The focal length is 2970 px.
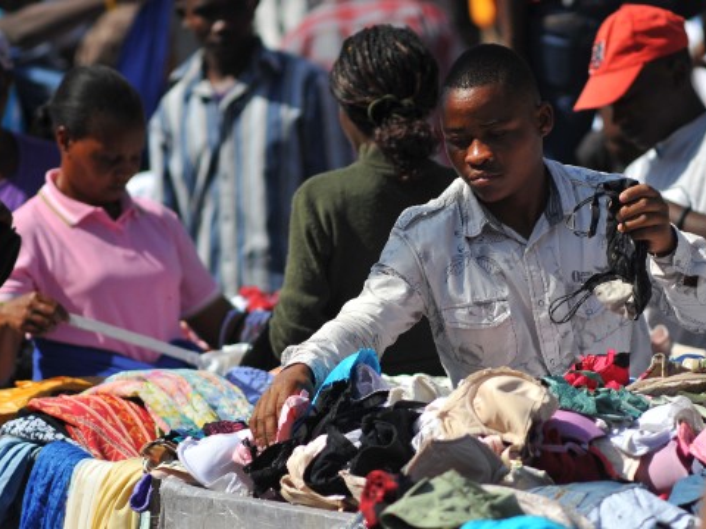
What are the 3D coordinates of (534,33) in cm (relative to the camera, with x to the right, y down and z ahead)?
(86, -109, 1401)

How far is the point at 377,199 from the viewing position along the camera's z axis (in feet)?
32.4

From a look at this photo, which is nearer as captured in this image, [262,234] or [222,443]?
[222,443]

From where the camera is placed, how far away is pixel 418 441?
7.02 m

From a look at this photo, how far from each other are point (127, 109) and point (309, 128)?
13.3 ft

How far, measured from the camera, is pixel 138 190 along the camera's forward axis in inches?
628

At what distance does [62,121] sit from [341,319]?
10.8 ft

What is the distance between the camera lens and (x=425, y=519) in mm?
6199

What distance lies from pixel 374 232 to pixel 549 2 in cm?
437

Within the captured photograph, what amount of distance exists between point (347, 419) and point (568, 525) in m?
1.33

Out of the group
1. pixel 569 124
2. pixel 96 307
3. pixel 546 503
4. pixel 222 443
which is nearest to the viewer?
pixel 546 503

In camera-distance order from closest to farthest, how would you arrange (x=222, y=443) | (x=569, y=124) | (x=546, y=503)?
(x=546, y=503) → (x=222, y=443) → (x=569, y=124)

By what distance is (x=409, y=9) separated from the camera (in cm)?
1701

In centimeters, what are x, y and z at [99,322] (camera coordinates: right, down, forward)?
(-90, 21, 1057)

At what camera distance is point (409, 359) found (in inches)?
389

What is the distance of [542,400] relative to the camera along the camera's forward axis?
701 centimetres

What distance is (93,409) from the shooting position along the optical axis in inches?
362

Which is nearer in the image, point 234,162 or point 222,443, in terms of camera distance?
point 222,443

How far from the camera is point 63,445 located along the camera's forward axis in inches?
351

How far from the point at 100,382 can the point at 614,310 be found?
8.31 ft

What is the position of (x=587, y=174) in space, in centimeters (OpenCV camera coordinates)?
(67, -26, 850)

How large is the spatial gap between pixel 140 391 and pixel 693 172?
2784mm

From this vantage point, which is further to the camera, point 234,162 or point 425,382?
point 234,162
